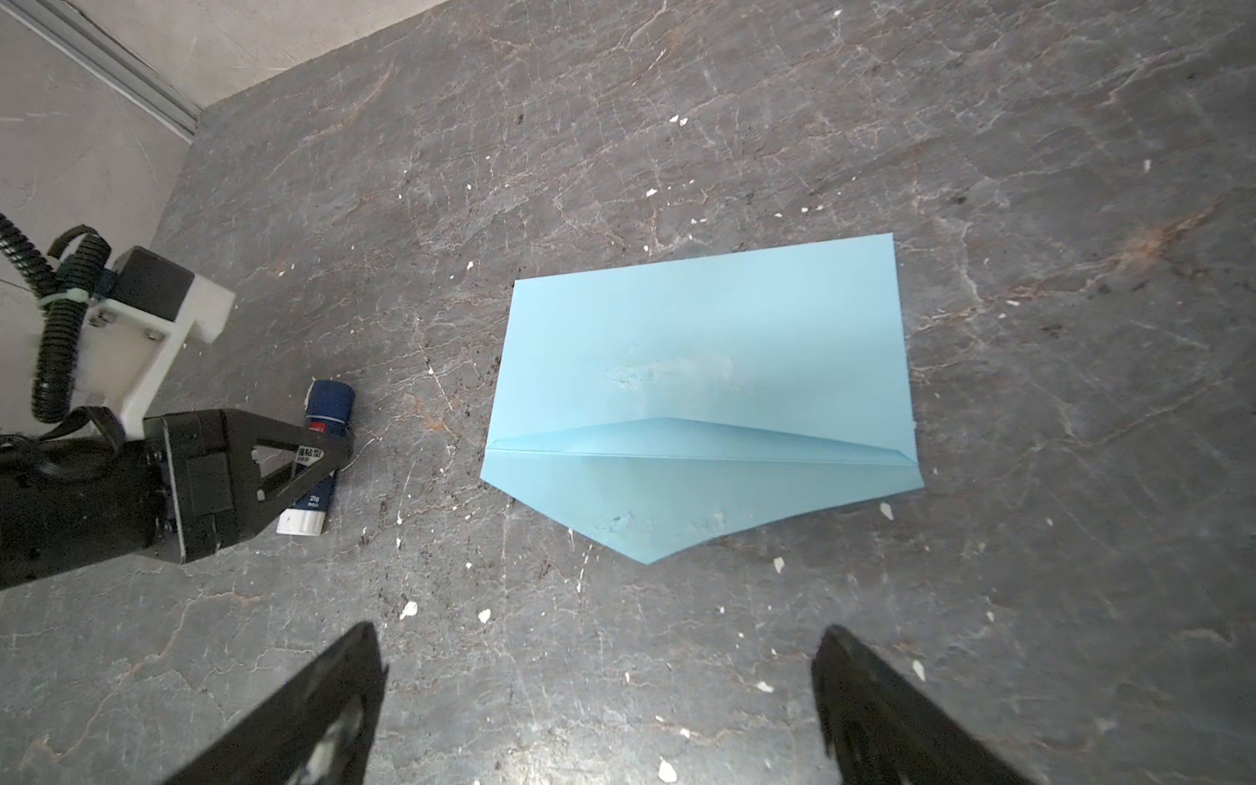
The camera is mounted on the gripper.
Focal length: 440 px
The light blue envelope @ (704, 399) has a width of 14.9 cm.
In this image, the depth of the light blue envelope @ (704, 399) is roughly 22.9 cm.
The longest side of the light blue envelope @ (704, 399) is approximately 21.9 cm.
